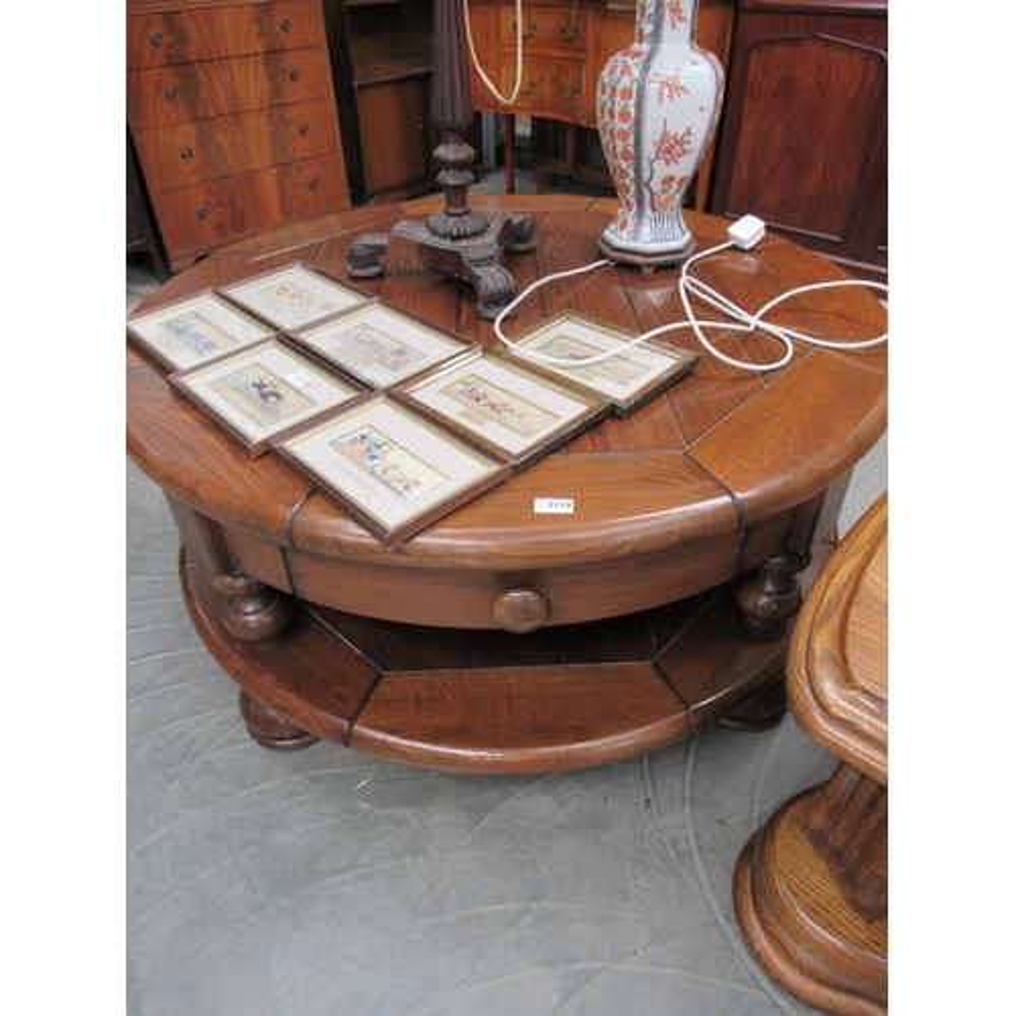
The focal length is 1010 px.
- is the wooden table top at pixel column 614, row 464 closer than 60 centimetres to the camera
True or false?
- False
- whether the lower tier shelf at pixel column 504, row 683 is farther from the viewer than the dark wood picture frame at pixel column 391, row 466
True or false?
- True
- dist pixel column 450, row 714 to the wooden table top at pixel column 614, row 464 (centimetres)? Reply in plain English.
- The Euclidean distance from pixel column 450, row 714 to the wooden table top at pixel column 614, row 464 measures 45 centimetres.
- How far is the lower tier shelf at pixel column 504, row 683 to the dark wood picture frame at pixel column 391, row 466 (centimetres)? Reply in plain English.
- Going straight from the lower tier shelf at pixel column 504, row 683 to the dark wood picture frame at pixel column 391, row 466 covers 44 centimetres.
- What is the distance between pixel column 565, row 283 and pixel column 405, row 340, measured point to point (centimetres)? Reply in plain English.
- Pixel column 565, row 283 and pixel column 405, row 340 are 35 centimetres apart.
- I'd like to know which is nearer the camera: pixel column 405, row 340 or pixel column 248, row 498. Reply in plain English.
- Of pixel column 248, row 498 and pixel column 405, row 340, the one nearer the lens is pixel column 248, row 498.
- How far into the scene is pixel column 565, row 283, counting from the camera (centimetres)? Reply in plain English.
- The camera is separated from pixel column 565, row 283 by 165 centimetres.
